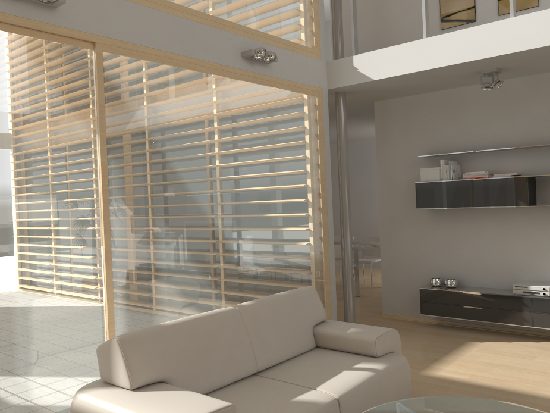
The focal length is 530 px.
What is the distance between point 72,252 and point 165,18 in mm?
1899

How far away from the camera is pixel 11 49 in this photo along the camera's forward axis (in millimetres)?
3196

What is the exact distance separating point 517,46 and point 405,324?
10.8 ft

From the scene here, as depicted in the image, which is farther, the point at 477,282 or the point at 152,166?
the point at 477,282

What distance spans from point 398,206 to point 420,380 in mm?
2567

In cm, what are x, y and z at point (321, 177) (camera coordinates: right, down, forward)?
(50, -31, 559)

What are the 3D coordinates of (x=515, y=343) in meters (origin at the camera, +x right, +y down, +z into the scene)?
(2.39, 1.36, 5.21)

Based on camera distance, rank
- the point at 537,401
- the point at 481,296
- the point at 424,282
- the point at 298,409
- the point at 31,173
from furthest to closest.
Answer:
the point at 424,282 → the point at 481,296 → the point at 537,401 → the point at 31,173 → the point at 298,409

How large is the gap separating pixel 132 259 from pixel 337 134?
2955mm

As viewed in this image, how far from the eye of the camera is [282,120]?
5.11 metres

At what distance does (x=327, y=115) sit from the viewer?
224 inches

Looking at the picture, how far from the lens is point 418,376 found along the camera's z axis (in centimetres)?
439

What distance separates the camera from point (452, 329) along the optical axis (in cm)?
586

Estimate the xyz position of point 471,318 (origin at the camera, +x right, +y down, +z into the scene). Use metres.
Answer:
(2.10, 1.19, 5.59)

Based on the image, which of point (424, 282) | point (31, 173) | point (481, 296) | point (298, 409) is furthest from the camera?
point (424, 282)

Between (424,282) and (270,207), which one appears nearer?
(270,207)

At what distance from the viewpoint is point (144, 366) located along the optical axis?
2.80 m

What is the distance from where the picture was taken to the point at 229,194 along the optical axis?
4.54 meters

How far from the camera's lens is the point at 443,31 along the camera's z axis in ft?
19.6

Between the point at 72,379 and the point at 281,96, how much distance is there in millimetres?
3077

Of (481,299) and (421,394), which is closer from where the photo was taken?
(421,394)

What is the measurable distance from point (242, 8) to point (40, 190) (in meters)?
2.49

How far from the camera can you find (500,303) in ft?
17.7
